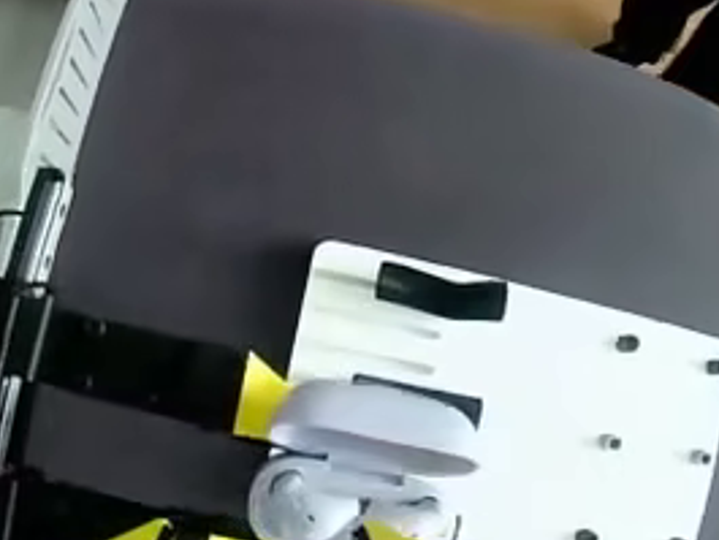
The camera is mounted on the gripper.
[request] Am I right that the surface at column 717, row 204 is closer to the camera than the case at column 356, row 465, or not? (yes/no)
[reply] no
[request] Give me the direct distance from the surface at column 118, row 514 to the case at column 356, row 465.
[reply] 6.1cm
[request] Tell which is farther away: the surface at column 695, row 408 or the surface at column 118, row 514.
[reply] the surface at column 695, row 408
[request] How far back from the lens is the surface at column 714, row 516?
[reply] 32.4cm
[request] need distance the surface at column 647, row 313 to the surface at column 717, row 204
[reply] 11.3cm
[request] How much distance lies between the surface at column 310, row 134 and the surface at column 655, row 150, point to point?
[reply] 24.2cm
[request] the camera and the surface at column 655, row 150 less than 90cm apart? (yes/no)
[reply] yes
